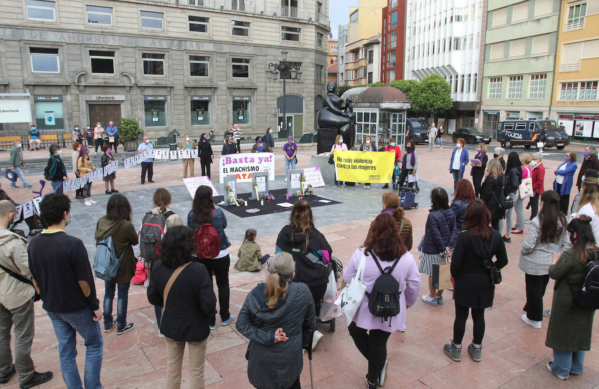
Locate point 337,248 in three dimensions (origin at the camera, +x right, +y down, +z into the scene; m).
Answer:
(0.76, 1.09, 8.65)

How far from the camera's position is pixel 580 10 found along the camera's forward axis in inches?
1401

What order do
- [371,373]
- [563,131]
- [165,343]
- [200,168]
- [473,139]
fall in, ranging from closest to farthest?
[371,373] → [165,343] → [200,168] → [563,131] → [473,139]

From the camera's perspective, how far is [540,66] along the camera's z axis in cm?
3944

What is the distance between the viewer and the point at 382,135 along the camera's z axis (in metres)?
27.5

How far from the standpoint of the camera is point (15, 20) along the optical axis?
96.7ft

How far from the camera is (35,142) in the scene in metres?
26.0

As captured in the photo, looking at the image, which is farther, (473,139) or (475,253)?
(473,139)

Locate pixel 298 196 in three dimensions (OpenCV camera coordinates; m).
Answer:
(-0.02, 0.06, 13.51)

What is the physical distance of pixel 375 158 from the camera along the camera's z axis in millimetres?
14188

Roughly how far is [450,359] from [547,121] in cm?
3293

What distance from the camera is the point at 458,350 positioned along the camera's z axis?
4727mm

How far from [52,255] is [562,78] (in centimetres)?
4342

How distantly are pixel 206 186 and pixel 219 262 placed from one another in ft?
3.03

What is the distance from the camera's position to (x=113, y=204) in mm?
4793

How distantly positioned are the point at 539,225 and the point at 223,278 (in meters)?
3.84

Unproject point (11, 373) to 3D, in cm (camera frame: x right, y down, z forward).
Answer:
(-300, 186, 446)

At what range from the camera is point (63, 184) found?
1164 centimetres

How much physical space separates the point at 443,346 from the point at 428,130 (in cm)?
2982

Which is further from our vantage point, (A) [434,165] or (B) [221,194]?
(A) [434,165]

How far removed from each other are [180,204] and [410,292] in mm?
9639

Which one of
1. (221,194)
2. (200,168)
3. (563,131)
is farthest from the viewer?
(563,131)

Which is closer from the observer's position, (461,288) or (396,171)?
(461,288)
